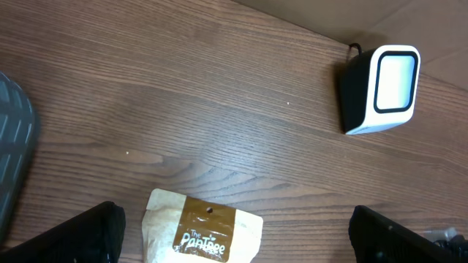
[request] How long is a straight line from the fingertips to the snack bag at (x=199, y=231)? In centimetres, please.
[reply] 21.3cm
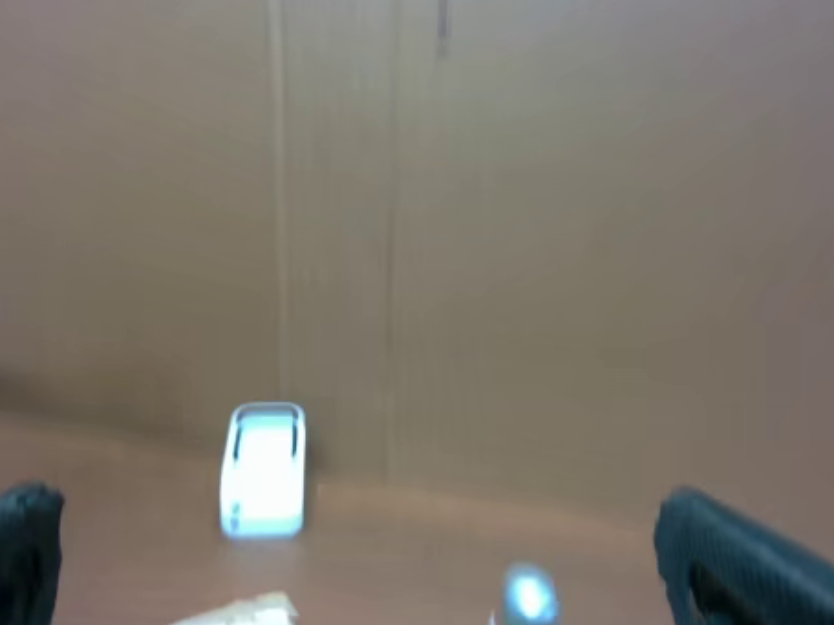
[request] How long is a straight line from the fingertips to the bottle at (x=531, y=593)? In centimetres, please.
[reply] 29.3cm
